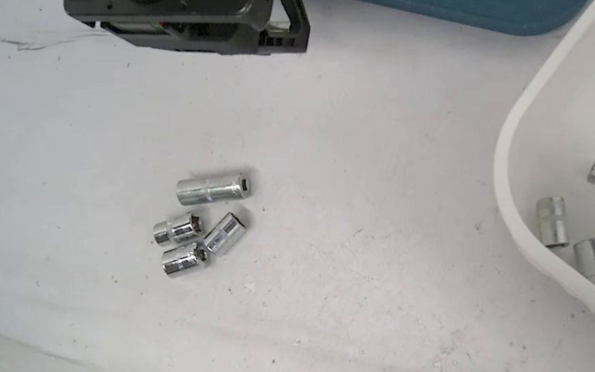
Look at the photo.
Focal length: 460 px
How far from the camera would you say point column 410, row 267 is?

26.2 centimeters

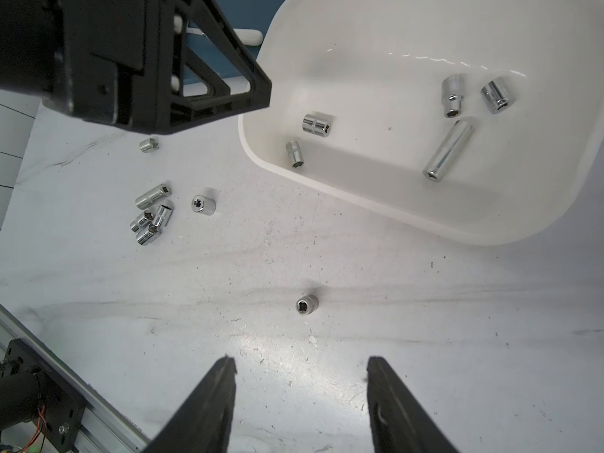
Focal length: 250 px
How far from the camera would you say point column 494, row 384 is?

19.6 centimeters

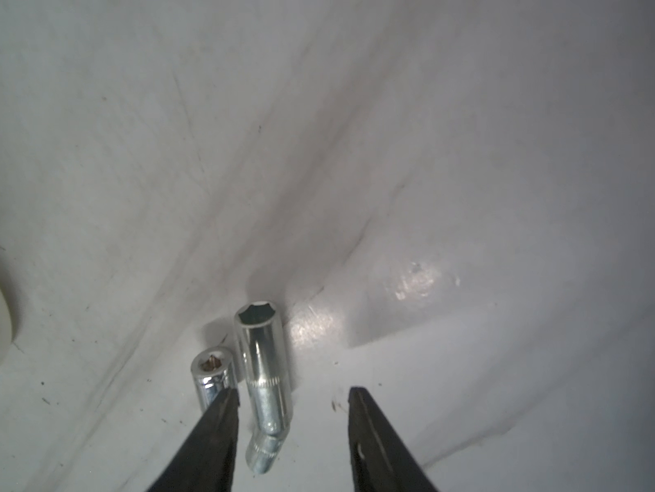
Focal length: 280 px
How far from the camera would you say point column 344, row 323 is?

10.7 centimeters

